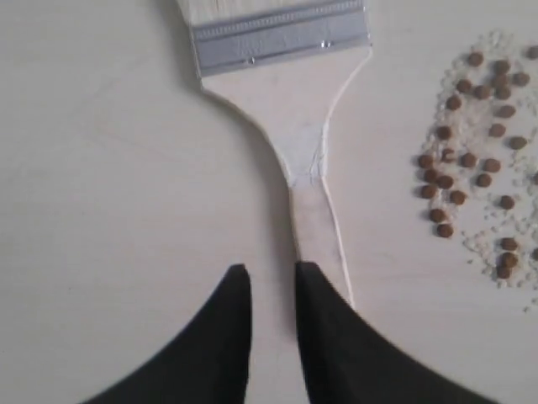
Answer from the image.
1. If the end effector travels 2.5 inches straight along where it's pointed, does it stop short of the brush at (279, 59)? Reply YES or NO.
YES.
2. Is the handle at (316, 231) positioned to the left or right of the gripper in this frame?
My answer: right.
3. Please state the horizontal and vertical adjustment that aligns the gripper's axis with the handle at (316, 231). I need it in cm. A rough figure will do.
Move 3 centimetres right and 3 centimetres down.
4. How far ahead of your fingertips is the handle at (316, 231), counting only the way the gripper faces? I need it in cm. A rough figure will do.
About 10 centimetres.
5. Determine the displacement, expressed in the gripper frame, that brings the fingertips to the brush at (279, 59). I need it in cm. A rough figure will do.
Go 1 centimetre right, 6 centimetres up and 14 centimetres forward.
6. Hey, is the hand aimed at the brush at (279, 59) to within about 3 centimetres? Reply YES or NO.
NO.
